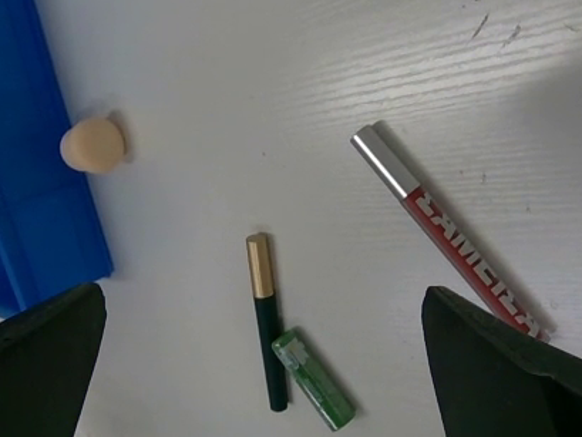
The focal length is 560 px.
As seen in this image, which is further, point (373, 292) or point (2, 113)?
point (2, 113)

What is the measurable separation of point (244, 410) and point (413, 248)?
22.1 cm

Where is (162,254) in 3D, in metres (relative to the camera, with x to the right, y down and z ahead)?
(-0.098, 0.027, 0.427)

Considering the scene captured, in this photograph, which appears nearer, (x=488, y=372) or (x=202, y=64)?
(x=488, y=372)

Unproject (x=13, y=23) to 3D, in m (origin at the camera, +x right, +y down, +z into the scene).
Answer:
(-0.196, -0.137, 0.389)

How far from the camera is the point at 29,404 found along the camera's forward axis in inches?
4.20

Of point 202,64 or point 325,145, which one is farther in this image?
point 202,64

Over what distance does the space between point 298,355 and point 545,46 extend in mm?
226

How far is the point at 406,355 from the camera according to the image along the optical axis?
1.036 feet

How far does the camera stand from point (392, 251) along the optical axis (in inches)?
11.70

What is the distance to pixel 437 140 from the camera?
0.855 feet

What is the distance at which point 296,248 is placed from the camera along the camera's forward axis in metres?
0.339

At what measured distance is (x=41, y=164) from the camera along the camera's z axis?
42.0 centimetres

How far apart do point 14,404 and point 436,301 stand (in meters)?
0.095

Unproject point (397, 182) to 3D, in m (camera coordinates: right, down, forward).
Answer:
(0.051, -0.017, 0.269)

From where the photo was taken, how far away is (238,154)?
0.342 meters

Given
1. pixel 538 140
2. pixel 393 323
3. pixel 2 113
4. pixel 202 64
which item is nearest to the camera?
pixel 538 140

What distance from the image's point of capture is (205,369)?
0.445m

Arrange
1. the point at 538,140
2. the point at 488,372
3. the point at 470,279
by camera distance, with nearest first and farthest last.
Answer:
the point at 488,372 < the point at 538,140 < the point at 470,279

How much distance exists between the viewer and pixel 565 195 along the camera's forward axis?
9.24 inches

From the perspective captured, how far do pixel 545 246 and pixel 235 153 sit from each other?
0.183 metres

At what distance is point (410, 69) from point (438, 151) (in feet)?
0.132

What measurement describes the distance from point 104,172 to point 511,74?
0.939ft
